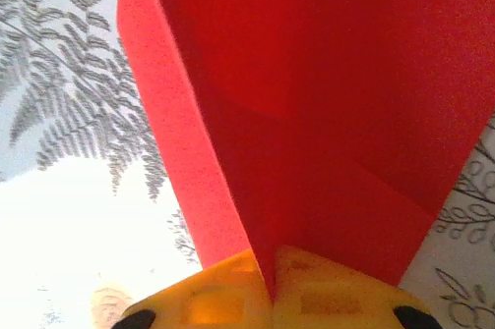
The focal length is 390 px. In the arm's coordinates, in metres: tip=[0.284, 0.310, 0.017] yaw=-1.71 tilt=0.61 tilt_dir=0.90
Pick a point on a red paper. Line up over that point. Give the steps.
Red paper: pixel (354, 23)
Spot straight below the gripper: (282, 256)
Offset right in the picture ~ 0.022 m
Offset up in the picture ~ 0.056 m
Picture right, in the arm's axes = (cos(yaw), sin(yaw)) = (cos(-1.71), sin(-1.71)) = (-0.139, -0.990)
Picture up, in the arm's axes = (-sin(yaw), cos(yaw)) = (0.990, -0.139)
Move = offset right * picture right + offset up * picture up = 0.022 * (-0.139, -0.990) + 0.056 * (0.990, -0.139) = (0.052, -0.030) m
Goal = tip + move = (0.284, 0.310) + (0.052, -0.030) = (0.336, 0.280) m
Distance to move = sqrt(0.052**2 + (-0.030)**2) = 0.060 m
Already lined up (within 0.02 m)? 0.060 >= 0.02, so no
